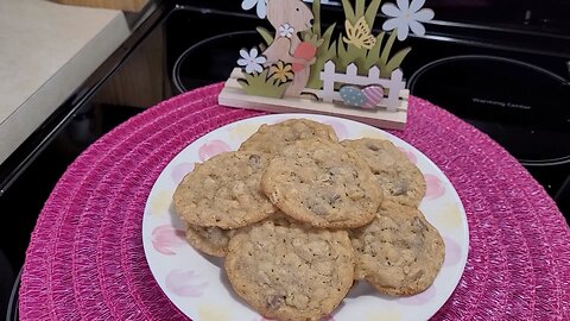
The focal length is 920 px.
Prompt: checking depth order, the green grass decoration seen at <263, 85> or the chocolate chip cookie seen at <322, 184> nearer the camera?
Response: The chocolate chip cookie is closer.

Prompt: How far off is the chocolate chip cookie seen at <322, 184> from the green grass decoration seen at <263, 85>?
Response: About 18.2 centimetres.

Prompt: What's the range from the camera to the white picket fence decor seen at <361, 81>?
Response: 78.7 centimetres from the camera.

Prompt: Could you estimate how far the spot at pixel <562, 30> is from the camera?
Response: It's 92.0 centimetres away.

Prompt: Give an estimate of the distance between the spot at pixel <534, 118> and the white picket fence decor seen at <361, 81>.
Response: ~17.9 centimetres

Prompt: Estimate the distance from the camera to the spot at pixel <112, 93>.
Response: Roughly 83.3 centimetres from the viewpoint.

